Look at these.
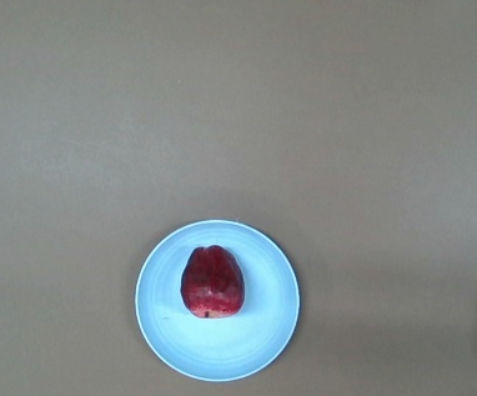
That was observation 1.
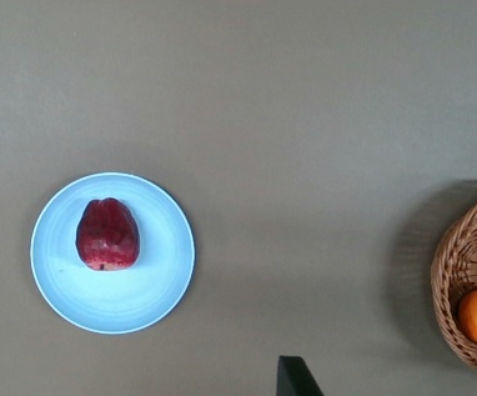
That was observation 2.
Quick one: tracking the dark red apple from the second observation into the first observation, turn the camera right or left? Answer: Right.
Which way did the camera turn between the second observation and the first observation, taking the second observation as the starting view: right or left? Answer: Left.
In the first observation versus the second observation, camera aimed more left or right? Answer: Left.
